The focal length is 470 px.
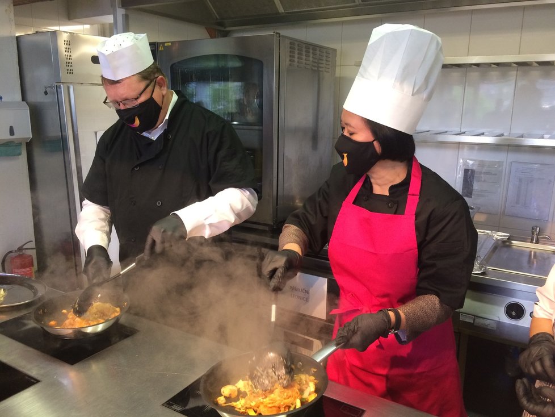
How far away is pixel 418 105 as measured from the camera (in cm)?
146

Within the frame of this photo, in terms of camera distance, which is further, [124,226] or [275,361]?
[124,226]

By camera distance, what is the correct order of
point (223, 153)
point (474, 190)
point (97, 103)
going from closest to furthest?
1. point (223, 153)
2. point (474, 190)
3. point (97, 103)

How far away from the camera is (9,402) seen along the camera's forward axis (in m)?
1.14

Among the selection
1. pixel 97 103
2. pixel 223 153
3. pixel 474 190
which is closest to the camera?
pixel 223 153

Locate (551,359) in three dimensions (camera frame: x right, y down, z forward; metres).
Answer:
(0.70, 0.38, 1.20)

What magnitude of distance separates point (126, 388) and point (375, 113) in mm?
1029

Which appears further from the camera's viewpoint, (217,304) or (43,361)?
(217,304)

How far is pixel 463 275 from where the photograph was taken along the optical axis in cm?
139

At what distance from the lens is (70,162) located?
9.80 feet

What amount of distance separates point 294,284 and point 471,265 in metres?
1.00

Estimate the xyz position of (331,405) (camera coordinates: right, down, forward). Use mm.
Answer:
(131, 475, 1142)

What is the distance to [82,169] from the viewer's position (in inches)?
119

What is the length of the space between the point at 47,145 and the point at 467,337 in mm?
2705

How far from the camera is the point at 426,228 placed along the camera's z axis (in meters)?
1.45

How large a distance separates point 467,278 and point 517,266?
82 cm

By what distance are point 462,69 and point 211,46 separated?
128 cm

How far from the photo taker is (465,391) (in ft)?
6.95

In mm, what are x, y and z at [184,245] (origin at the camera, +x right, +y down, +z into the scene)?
(-380, 152, 1936)

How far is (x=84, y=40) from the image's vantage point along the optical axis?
9.63 ft

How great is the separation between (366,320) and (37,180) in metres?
2.75

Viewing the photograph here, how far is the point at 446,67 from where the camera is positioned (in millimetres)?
2387
